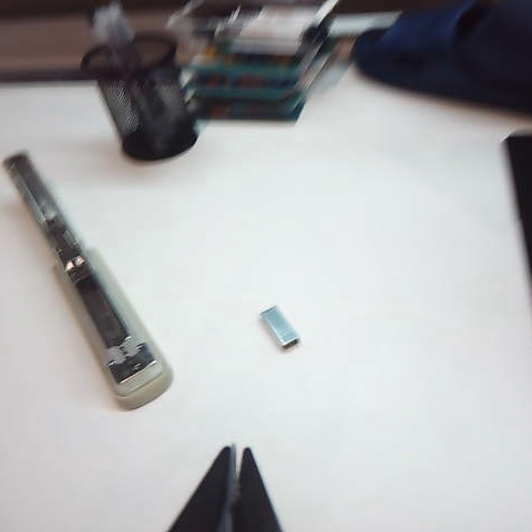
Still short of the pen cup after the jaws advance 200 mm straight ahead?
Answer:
Yes.
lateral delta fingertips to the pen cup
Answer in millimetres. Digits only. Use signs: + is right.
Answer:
-131
